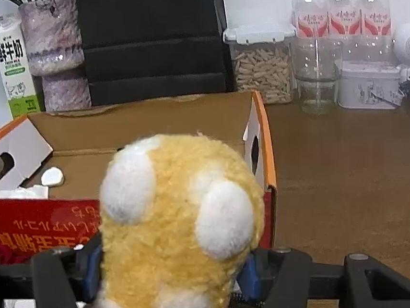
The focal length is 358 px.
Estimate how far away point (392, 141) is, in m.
0.408
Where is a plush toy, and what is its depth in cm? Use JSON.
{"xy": [181, 225], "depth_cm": 9.2}
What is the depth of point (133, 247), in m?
0.095
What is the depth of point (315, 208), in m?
0.317
